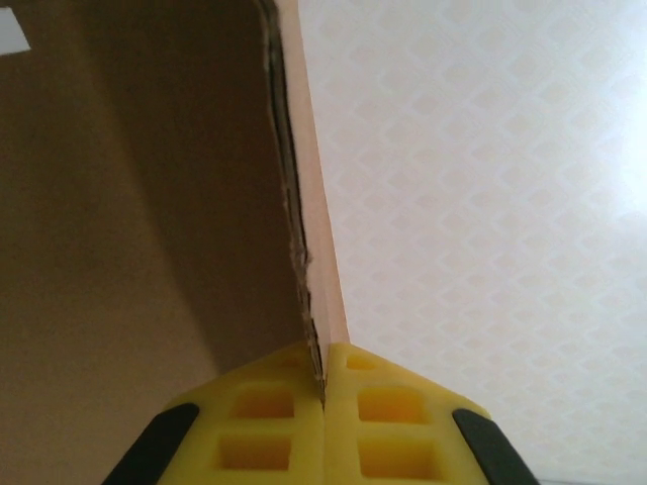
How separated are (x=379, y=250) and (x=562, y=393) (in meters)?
0.400

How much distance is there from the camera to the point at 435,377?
0.696m

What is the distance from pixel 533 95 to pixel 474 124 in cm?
6.8

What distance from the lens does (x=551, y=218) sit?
51.1 centimetres

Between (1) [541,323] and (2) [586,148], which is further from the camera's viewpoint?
(1) [541,323]

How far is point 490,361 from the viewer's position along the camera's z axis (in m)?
0.650

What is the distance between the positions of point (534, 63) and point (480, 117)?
77 millimetres

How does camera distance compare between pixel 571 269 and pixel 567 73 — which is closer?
pixel 567 73

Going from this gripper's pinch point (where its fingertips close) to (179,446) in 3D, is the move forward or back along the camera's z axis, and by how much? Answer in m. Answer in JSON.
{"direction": "back", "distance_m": 0.041}

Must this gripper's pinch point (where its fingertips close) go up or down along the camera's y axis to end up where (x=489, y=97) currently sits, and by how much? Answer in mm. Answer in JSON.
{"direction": "up", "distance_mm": 197}

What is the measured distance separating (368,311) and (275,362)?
58.9 cm

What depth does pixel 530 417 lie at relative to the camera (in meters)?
0.696

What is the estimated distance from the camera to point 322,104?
1.663 ft

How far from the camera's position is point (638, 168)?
460 millimetres

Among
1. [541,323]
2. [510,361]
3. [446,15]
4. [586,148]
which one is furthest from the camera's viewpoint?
[510,361]

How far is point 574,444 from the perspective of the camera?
70.8 cm

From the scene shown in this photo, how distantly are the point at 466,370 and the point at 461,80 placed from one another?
46.9 centimetres

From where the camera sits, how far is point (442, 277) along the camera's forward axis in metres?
0.591

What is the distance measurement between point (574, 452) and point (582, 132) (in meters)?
0.600

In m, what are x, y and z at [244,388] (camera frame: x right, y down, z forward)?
(-0.014, 0.026, 0.070)

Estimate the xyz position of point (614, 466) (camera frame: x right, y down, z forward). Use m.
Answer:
(0.534, 0.413, 0.718)

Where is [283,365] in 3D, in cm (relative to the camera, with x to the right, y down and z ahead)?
(-0.8, 2.5, 7.8)

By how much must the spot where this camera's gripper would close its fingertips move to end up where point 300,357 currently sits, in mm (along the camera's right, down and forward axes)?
(-5, -6, -13)

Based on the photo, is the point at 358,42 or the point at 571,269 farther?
the point at 571,269

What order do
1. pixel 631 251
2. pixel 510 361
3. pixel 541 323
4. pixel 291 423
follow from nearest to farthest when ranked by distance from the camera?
pixel 291 423
pixel 631 251
pixel 541 323
pixel 510 361

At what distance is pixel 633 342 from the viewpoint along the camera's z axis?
575 millimetres

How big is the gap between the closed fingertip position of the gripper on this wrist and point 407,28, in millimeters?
451
